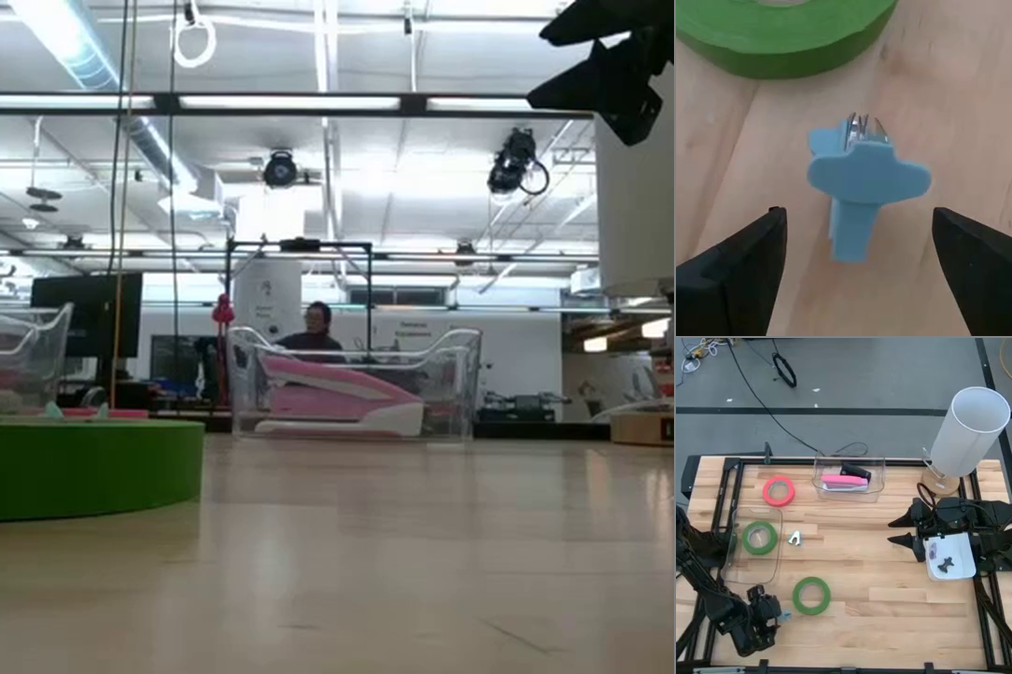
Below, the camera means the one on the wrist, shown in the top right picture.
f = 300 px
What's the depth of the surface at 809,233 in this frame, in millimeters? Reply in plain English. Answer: Approximately 135 millimeters.
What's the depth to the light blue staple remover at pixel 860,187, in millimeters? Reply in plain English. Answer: Depth: 96 millimeters.
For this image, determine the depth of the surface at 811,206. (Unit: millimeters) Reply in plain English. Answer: It's roughly 137 millimeters from the lens.
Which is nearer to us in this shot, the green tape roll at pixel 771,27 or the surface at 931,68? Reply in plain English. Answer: The green tape roll at pixel 771,27 is nearer.
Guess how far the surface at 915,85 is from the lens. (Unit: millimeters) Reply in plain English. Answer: Looks like 149 millimeters.
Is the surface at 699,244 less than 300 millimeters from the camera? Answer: Yes.
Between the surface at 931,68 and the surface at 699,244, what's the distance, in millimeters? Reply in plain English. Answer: 136 millimeters or so.
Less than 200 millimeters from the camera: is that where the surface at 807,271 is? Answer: Yes.
